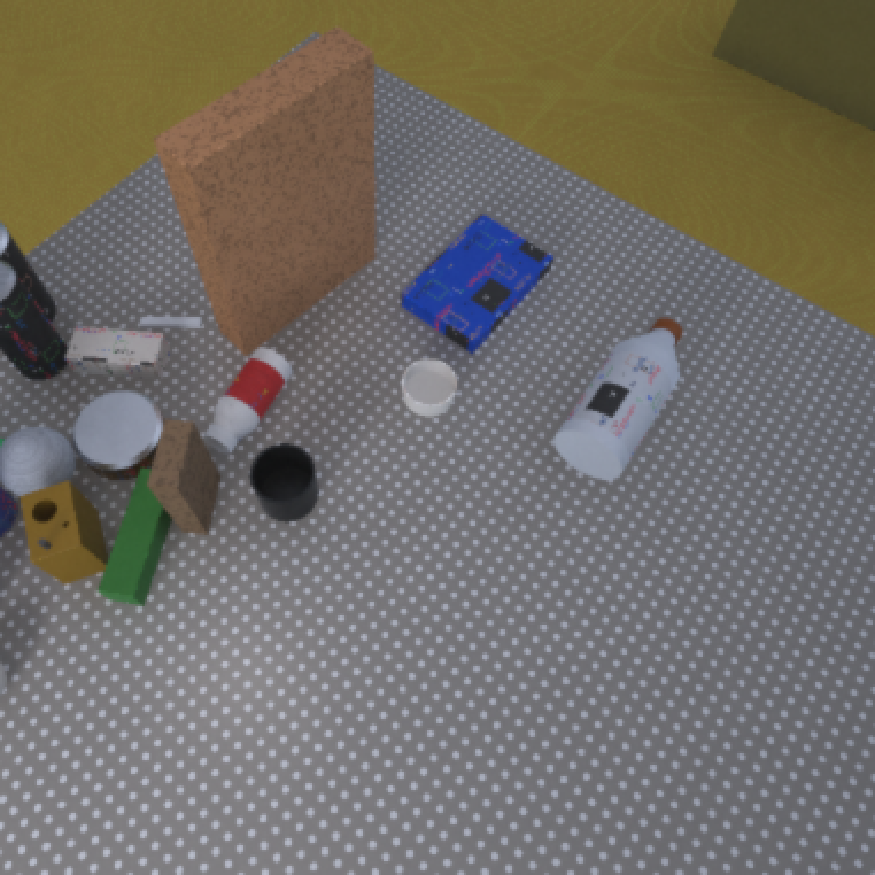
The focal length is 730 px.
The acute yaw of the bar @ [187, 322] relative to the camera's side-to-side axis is 2 degrees.
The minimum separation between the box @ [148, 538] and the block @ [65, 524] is 0.9 centimetres.
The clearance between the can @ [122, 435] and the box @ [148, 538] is 0.7 centimetres.
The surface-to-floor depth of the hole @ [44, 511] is 3.1 centimetres.
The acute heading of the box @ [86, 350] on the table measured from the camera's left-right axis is 4 degrees.
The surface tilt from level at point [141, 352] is 2 degrees.
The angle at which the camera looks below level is 64 degrees.
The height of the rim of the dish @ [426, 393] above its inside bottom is 1.9 centimetres.
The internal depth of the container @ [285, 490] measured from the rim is 4.6 centimetres.
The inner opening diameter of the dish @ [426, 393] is 5.1 centimetres.
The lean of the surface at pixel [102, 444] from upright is 90 degrees.
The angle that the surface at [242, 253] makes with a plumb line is 0 degrees.
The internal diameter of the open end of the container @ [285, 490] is 5.3 centimetres.
